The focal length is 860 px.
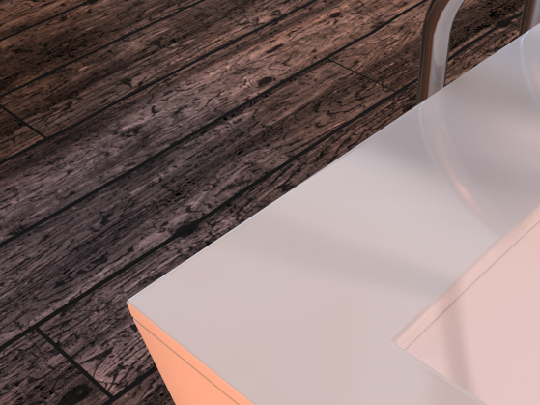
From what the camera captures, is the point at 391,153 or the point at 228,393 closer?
the point at 228,393

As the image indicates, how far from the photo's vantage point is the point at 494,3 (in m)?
2.09

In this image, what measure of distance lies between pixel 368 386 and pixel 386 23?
1670 millimetres

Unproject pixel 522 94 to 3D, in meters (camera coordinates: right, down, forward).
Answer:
(0.20, -0.09, 0.67)

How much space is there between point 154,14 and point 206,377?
5.72 feet

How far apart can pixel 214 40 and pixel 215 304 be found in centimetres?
157

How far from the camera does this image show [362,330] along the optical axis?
513 millimetres

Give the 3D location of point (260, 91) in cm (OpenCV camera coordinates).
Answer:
(-2, -24, 187)

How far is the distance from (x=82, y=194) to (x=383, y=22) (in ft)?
2.81

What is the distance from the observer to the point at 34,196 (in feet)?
5.45

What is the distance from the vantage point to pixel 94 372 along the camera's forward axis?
1358 mm

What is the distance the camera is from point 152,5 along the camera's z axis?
7.16 feet

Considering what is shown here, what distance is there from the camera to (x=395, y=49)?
1.96 meters

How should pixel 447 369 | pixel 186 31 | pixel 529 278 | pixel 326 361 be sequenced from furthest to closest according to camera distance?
pixel 186 31 → pixel 529 278 → pixel 447 369 → pixel 326 361

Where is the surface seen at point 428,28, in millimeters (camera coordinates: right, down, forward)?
(126, -138, 668)

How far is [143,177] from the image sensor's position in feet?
5.52

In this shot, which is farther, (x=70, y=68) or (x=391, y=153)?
(x=70, y=68)

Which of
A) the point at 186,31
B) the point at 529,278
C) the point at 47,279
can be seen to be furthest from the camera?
the point at 186,31

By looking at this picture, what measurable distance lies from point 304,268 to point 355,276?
33mm

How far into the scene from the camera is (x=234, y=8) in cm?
215

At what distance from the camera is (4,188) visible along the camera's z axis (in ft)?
5.53

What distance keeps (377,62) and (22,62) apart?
2.68 feet

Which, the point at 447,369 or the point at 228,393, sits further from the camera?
the point at 447,369
